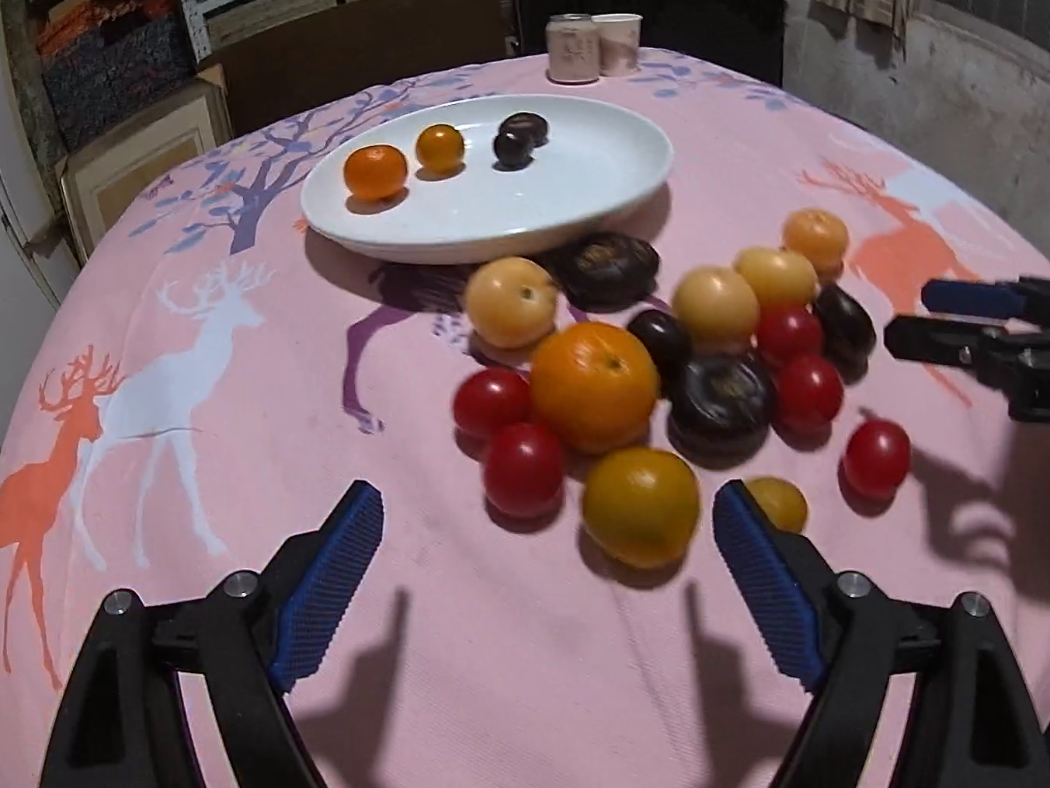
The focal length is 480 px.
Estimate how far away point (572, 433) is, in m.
0.16
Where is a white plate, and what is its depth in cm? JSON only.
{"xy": [603, 160], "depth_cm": 33.8}
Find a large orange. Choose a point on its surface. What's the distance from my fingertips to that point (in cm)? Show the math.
Where the fingertips would meet: at (545, 487), depth ≈ 13.1 cm
Large orange: at (594, 385), depth ≈ 15.6 cm
Ahead = object depth - fingertip depth = 15.6 - 13.1 = 2.5 cm
Right of the fingertips ≈ 1.6 cm
Down from the fingertips ≈ -2.7 cm
Distance = sqrt(ahead^2 + right^2 + down^2) = sqrt(2.5^2 + 1.6^2 + (-2.7)^2) = 4.0 cm
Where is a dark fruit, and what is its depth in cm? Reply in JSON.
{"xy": [724, 395], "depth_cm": 16.8}
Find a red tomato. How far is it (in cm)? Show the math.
Pixel: (525, 455)
Edge pixels: (517, 518), (529, 424)
Span in pixels = sqrt((529 - 517)^2 + (518 - 424)^2) = 95 px
Physical span ≈ 3.2 cm
Distance from the camera = focal length * physical span / span in pixels = 480 * 3.2 / 95 = 16.2 cm
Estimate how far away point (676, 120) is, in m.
0.42
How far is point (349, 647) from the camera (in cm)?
12.7
